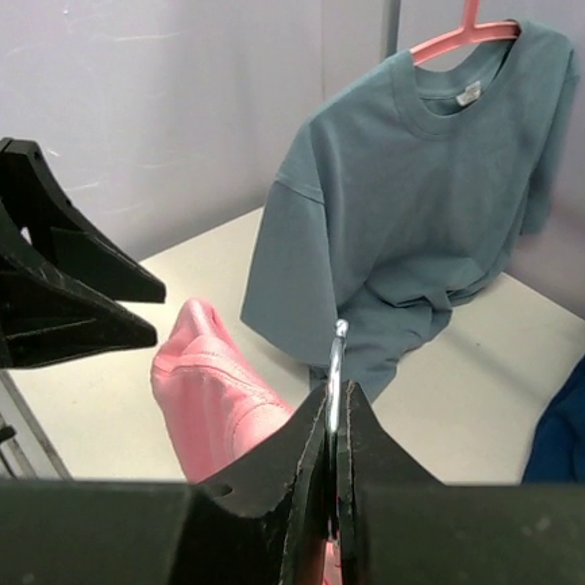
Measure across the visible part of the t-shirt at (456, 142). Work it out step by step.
Actual span ≈ 51.2 cm
Opposite edges: (263, 336), (563, 36)
Span in pixels = √((563 - 263)² + (336 - 36)²) = 424 px
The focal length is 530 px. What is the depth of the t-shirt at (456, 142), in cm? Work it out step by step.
Depth = focal length · actual span / span in pixels = 530 · 51.2 / 424 = 64.0 cm
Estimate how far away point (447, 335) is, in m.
0.798
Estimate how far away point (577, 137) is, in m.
0.717
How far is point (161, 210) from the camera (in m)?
0.908
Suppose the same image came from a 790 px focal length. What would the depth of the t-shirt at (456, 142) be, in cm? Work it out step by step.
Depth = focal length · actual span / span in pixels = 790 · 51.2 / 424 = 95.4 cm
